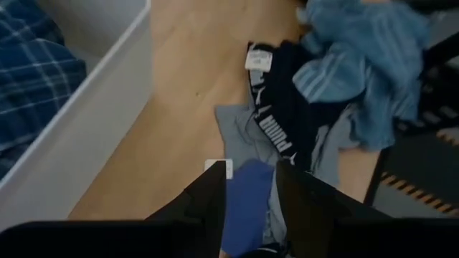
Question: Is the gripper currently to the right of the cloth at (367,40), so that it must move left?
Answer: Nope.

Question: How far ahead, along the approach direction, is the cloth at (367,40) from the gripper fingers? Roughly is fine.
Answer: About 0.34 metres.

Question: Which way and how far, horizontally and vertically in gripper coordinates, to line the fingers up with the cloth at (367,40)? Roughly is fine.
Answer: Right by 0.23 metres and up by 0.07 metres.

